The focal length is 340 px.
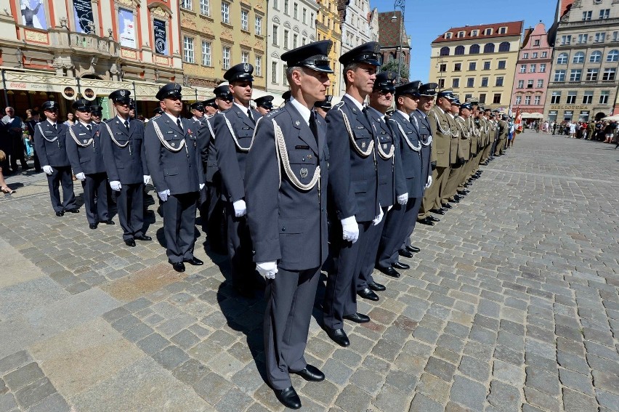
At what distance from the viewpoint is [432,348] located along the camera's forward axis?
3.10 m

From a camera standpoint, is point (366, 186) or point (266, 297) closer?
point (266, 297)

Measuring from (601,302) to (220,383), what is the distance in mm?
4394

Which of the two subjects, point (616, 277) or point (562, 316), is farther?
point (616, 277)

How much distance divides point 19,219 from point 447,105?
8.63 m

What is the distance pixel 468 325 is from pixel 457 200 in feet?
19.0

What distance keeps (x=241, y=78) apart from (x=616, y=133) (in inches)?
1421

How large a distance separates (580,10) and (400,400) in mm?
72195

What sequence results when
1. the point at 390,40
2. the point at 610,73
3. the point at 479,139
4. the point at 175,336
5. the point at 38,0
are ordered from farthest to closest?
the point at 390,40, the point at 610,73, the point at 38,0, the point at 479,139, the point at 175,336

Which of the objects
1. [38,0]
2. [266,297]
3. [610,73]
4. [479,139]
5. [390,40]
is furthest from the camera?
[390,40]

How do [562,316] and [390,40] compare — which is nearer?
[562,316]

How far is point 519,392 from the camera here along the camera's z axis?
262 centimetres

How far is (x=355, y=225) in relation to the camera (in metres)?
2.79

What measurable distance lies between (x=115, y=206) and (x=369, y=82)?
6.89 meters

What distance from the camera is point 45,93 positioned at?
52.0ft

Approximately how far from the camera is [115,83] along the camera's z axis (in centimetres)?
1196

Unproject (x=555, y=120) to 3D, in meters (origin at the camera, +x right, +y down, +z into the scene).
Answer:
(40.72, -14.19, 56.28)

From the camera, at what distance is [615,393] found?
8.66 feet

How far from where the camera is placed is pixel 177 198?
453 centimetres

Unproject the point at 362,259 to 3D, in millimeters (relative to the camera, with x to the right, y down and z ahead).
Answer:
(537, 541, 3418)

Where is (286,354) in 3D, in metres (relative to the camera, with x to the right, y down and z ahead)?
(-0.17, 1.10, 2.53)

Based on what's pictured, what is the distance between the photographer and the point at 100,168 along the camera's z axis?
628cm

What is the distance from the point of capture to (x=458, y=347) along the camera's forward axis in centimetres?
312
